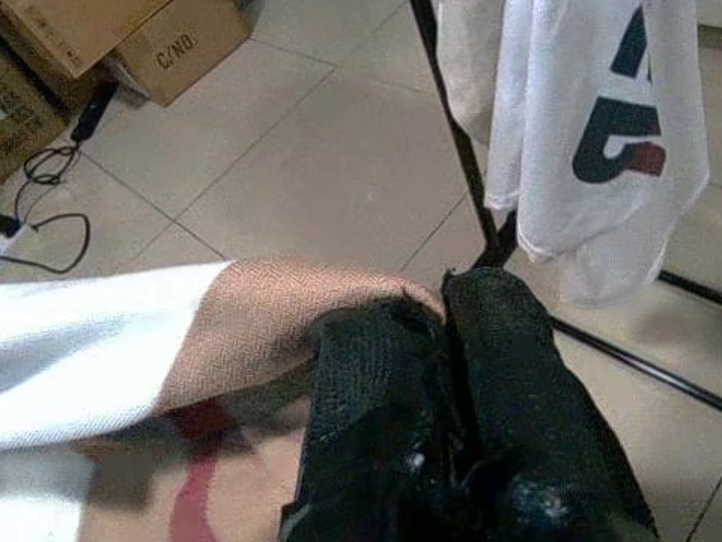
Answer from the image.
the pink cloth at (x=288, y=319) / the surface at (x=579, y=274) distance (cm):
46.4
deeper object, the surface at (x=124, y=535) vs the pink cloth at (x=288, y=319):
surface at (x=124, y=535)
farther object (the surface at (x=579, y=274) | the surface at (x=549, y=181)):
surface at (x=579, y=274)
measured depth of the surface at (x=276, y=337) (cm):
9.3
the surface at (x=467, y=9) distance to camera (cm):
38.5
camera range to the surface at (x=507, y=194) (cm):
40.6
